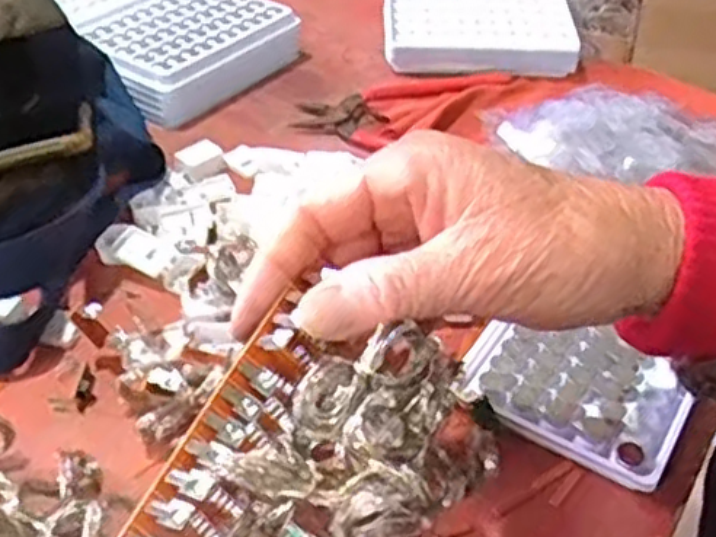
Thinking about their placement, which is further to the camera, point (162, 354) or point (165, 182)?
point (165, 182)

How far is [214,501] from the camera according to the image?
233 millimetres

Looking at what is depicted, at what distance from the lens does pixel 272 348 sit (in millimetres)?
263

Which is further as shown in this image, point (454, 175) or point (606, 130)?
point (606, 130)

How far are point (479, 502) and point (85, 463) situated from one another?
157mm

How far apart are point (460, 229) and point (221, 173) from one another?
257mm

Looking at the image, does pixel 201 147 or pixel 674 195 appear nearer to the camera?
pixel 674 195

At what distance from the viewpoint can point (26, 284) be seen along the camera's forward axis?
401mm

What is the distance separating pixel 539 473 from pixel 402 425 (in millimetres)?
133

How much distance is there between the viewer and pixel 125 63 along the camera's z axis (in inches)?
21.60

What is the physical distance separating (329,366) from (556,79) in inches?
16.16

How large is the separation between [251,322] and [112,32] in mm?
371

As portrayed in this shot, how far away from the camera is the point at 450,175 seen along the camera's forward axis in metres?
0.274

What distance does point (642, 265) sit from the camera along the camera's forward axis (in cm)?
27.1

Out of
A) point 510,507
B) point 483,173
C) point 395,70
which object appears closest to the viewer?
point 483,173

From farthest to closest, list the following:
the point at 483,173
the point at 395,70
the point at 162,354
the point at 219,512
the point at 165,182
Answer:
the point at 395,70, the point at 165,182, the point at 162,354, the point at 483,173, the point at 219,512

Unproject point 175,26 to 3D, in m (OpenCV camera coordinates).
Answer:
(-0.120, -0.159, 0.593)

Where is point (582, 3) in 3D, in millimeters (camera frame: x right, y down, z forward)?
(419, -493, 1656)

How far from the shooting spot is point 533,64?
610 mm

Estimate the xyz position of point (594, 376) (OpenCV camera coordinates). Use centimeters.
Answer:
(10.4, 4.7, 38.9)

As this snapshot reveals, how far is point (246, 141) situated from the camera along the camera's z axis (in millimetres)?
545

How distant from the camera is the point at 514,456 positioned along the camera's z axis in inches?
14.38

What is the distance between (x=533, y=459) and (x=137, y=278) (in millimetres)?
209
